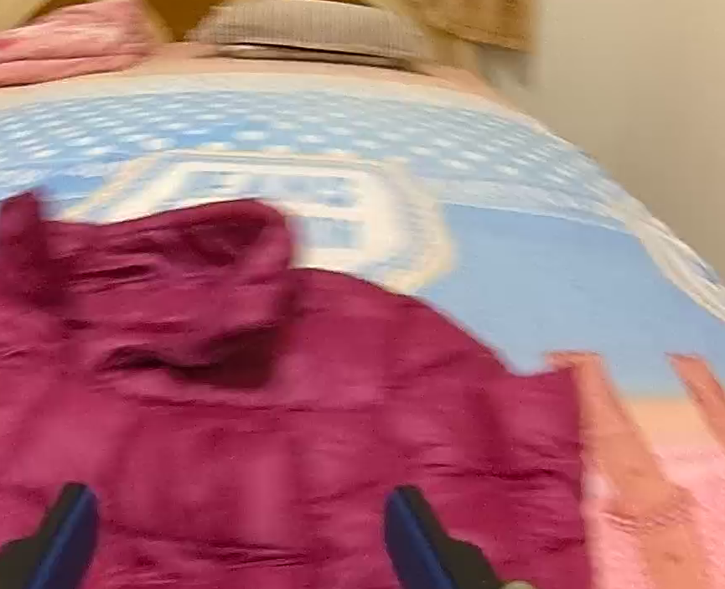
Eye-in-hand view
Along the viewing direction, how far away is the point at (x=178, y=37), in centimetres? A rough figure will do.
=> 148
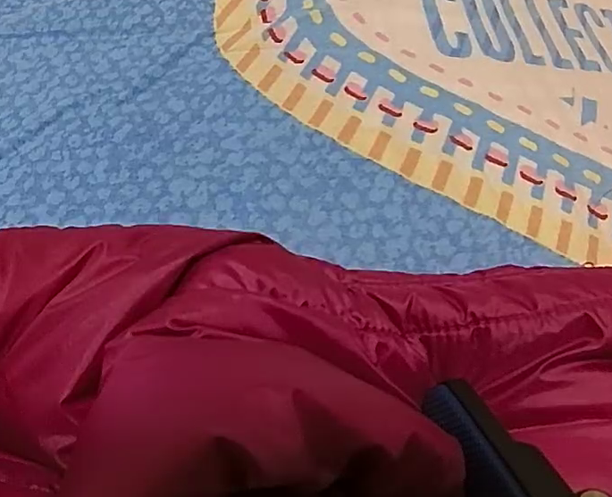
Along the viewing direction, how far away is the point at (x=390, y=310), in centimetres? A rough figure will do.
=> 11
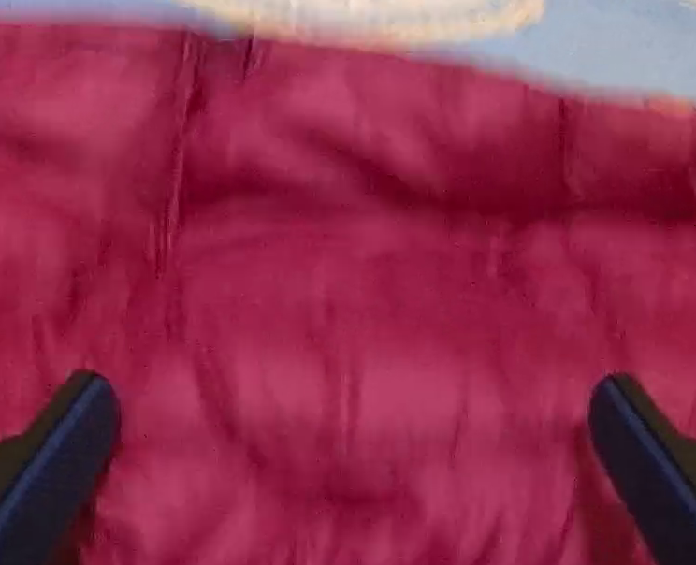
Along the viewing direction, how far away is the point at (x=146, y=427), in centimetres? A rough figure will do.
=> 11
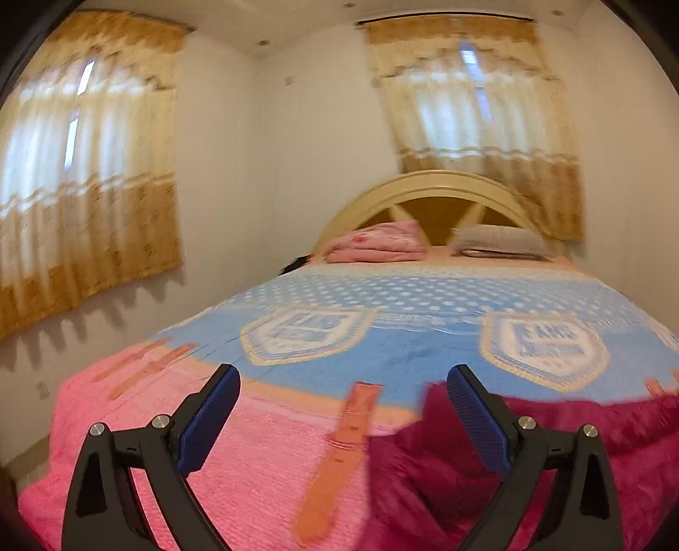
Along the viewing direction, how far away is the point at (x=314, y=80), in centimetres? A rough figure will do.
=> 174
